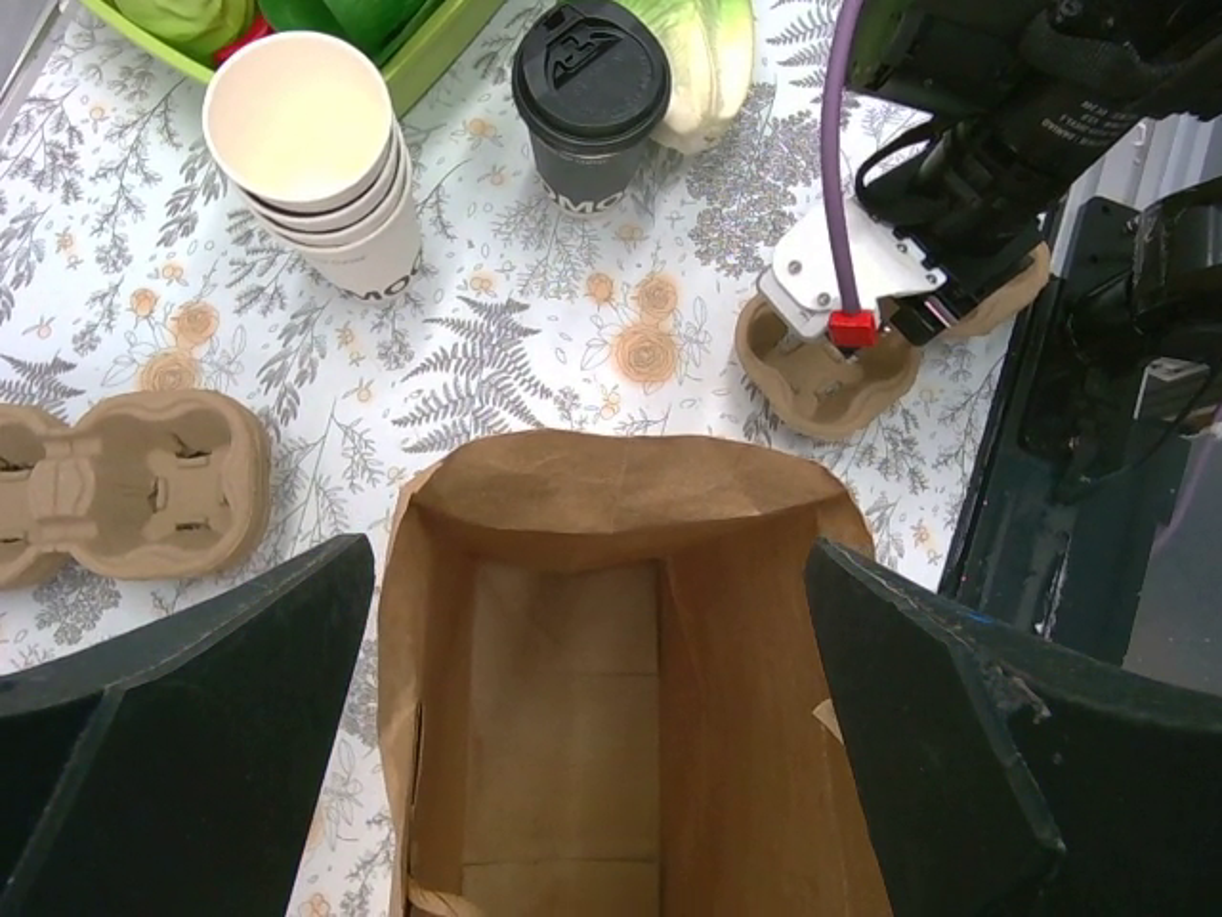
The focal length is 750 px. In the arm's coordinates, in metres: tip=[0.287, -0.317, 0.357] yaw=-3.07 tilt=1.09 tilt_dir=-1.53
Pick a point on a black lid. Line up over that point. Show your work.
Black lid: at (592, 71)
Spot straight below the gripper: (562, 605)
Gap right in the image ≈ 0.010 m
Gap up in the image ≈ 0.284 m
Image right, in the arm's axes = (cos(yaw), sin(yaw)) = (cos(-3.07), sin(-3.07)) = (-0.997, -0.072)
Image up, in the arm's axes = (-sin(yaw), cos(yaw)) = (0.072, -0.997)
Move = gap right × image right + gap up × image up = 0.010 × (-0.997, -0.072) + 0.284 × (0.072, -0.997) = (0.010, -0.284) m
New position = tip + move = (0.287, -0.317) + (0.010, -0.284) = (0.297, -0.601) m
Length of the move = √(0.010² + (-0.284)²) = 0.284 m
Lined up before the move (within 0.02 m)? 0.284 ≥ 0.02, so no
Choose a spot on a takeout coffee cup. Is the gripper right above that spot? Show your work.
Takeout coffee cup: at (298, 115)
Spot straight below the gripper: (562, 605)
Gap right in the image ≈ -0.131 m
Gap up in the image ≈ 0.222 m
Image right, in the arm's axes = (cos(yaw), sin(yaw)) = (cos(-3.07), sin(-3.07)) = (-0.997, -0.072)
Image up, in the arm's axes = (-sin(yaw), cos(yaw)) = (0.072, -0.997)
Move = gap right × image right + gap up × image up = -0.131 × (-0.997, -0.072) + 0.222 × (0.072, -0.997) = (0.147, -0.212) m
New position = tip + move = (0.287, -0.317) + (0.147, -0.212) = (0.434, -0.529) m
Length of the move = √(0.147² + (-0.212)²) = 0.258 m
Lined up (within 0.02 m)? 0.258 ≥ 0.02, so no
